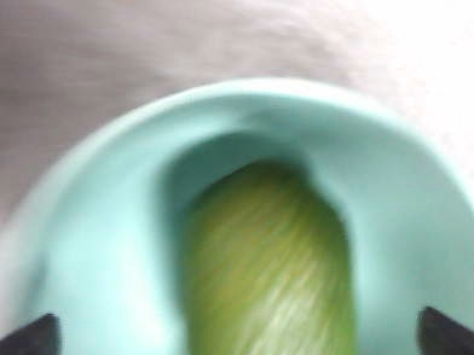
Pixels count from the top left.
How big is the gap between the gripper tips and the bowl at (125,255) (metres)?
0.06 meters
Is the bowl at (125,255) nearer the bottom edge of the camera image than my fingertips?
no
